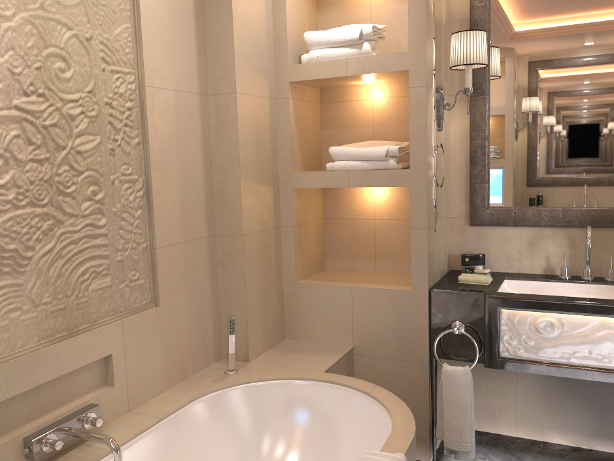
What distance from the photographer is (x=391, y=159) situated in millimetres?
2740

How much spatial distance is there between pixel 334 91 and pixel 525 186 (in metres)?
1.11

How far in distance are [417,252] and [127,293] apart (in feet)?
4.25

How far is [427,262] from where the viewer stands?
2.68 metres

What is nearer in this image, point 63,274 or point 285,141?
point 63,274

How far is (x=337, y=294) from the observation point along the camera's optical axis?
289cm

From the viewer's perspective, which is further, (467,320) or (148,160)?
(467,320)

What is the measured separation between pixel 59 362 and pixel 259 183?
4.06ft

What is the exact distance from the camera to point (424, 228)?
2.67 m

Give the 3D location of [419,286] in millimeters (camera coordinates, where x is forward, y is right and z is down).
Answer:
(2708, 525, 263)

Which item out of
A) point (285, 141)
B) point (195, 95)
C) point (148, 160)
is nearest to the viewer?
point (148, 160)

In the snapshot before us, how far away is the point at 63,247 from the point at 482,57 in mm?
1957

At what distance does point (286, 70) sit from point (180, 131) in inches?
27.5

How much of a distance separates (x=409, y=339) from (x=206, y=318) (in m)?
0.96

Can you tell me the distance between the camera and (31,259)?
184cm

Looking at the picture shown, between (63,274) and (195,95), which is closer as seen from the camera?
(63,274)

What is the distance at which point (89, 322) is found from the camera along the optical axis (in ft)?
6.74

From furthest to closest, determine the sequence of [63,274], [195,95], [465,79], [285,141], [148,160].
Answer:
[285,141] → [465,79] → [195,95] → [148,160] → [63,274]

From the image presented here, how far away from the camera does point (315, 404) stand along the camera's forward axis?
2.48m

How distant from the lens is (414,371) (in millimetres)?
2770

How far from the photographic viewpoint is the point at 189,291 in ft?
8.33

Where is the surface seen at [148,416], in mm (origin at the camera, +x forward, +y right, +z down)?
(2169, -596, 696)

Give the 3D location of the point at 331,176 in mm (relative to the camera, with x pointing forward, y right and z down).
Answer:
(2829, 118, -265)
